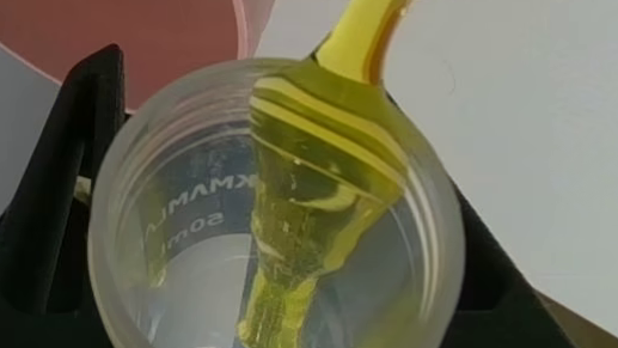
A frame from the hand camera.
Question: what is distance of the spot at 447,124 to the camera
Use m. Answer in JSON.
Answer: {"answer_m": 0.311}

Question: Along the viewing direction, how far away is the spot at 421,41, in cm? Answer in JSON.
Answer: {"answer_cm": 27.7}

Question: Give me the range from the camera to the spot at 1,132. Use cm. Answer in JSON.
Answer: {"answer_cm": 59.9}

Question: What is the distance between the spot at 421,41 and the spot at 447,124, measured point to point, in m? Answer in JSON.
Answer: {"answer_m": 0.046}

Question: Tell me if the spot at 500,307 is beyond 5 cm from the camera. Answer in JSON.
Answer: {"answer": true}

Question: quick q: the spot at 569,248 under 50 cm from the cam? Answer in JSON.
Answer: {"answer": true}

